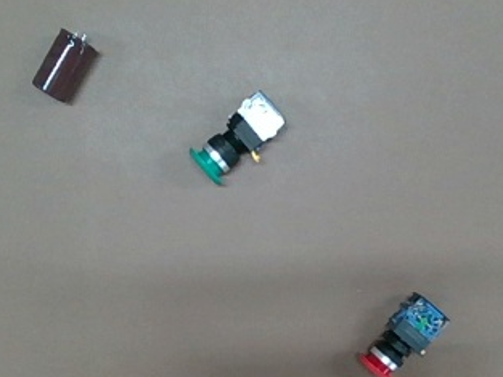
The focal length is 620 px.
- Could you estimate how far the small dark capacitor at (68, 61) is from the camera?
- 0.491 m.
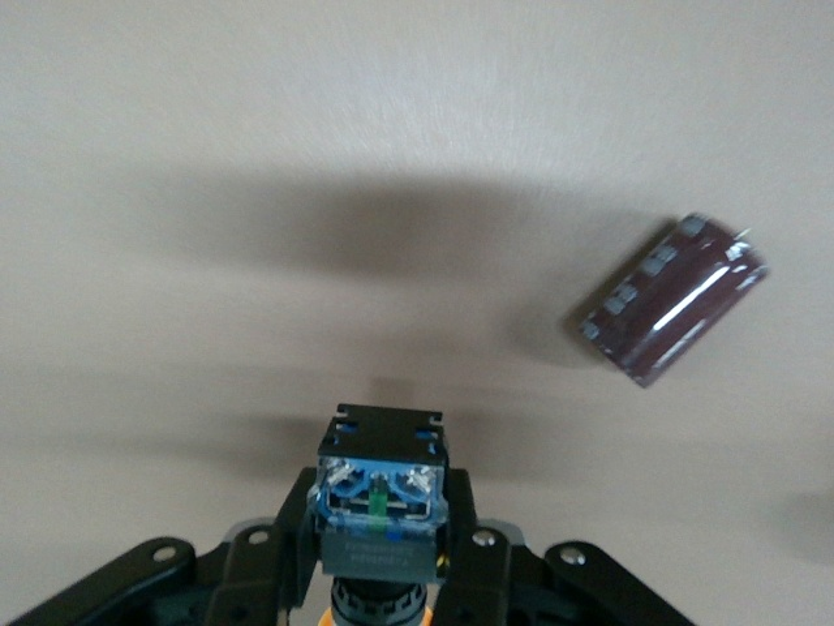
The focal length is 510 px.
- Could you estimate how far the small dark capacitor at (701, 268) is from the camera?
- 0.149 m.
